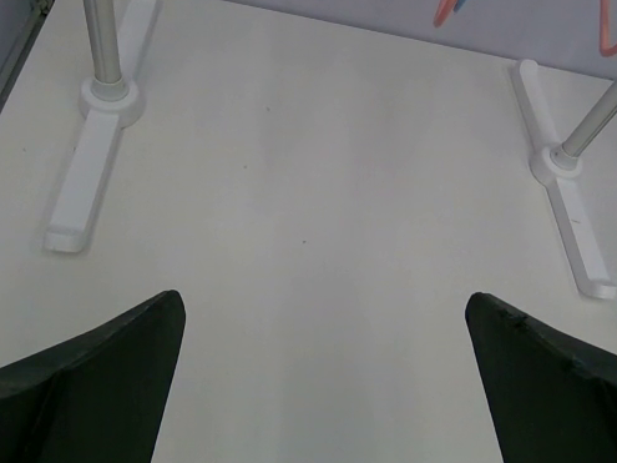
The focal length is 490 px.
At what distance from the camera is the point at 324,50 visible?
2.138 ft

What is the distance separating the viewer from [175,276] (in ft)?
1.47

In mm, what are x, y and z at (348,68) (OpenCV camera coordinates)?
(53, -215, 642)

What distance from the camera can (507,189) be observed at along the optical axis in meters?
0.58

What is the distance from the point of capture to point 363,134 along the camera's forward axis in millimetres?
584

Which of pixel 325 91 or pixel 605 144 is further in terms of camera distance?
pixel 605 144

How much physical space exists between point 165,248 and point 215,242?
0.151 ft

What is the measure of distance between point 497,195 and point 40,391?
0.57 meters

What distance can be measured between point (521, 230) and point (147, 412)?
20.41 inches

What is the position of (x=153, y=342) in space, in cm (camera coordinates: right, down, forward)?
(-4.0, 2.9, 12.6)

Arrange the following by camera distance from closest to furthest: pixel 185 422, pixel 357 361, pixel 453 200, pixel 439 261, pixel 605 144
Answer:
pixel 185 422, pixel 357 361, pixel 439 261, pixel 453 200, pixel 605 144

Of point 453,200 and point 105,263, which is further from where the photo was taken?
point 453,200

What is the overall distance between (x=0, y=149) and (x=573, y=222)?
61.3 cm

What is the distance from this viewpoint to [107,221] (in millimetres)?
464

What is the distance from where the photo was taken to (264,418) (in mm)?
395

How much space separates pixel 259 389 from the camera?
1.335 feet

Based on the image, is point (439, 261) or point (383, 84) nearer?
point (439, 261)

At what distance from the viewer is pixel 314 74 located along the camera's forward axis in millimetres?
623

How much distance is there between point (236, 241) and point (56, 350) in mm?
377

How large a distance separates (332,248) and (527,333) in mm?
388

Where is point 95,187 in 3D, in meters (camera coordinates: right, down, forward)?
(-0.196, -0.040, 0.459)

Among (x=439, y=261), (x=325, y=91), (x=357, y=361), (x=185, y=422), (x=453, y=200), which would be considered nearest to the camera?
(x=185, y=422)

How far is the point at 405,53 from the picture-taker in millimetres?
682
